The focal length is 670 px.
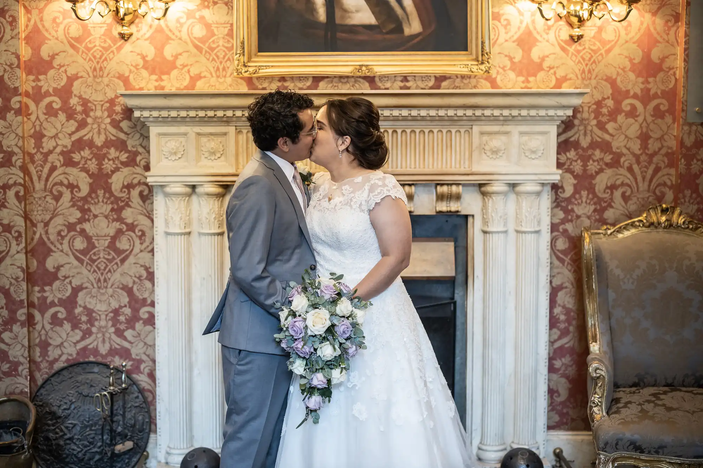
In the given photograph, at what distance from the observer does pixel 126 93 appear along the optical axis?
10.8ft

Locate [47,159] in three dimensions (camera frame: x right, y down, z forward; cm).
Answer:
(-161, -40, 354)

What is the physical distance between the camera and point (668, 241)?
3373 millimetres

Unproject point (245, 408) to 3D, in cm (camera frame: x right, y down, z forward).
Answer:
(-42, 69, 262)

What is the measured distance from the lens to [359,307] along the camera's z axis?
2426 millimetres

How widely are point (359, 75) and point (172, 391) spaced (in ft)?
6.41

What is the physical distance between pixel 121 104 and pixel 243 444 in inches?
76.2

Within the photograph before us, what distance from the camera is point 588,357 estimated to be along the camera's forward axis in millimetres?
3152

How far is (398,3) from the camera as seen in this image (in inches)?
136

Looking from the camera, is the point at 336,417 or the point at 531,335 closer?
the point at 336,417

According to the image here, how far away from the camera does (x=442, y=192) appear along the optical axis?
353 centimetres

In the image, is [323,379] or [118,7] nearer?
[323,379]

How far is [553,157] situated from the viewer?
11.4 feet

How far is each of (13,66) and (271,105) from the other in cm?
173

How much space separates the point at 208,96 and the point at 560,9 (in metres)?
1.84

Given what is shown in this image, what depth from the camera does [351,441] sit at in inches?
98.4

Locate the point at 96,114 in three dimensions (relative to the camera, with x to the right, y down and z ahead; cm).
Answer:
(-135, -63, 353)

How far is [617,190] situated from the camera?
11.8 feet

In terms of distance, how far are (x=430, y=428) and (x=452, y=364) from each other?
4.16ft

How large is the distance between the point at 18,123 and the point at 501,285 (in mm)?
2678
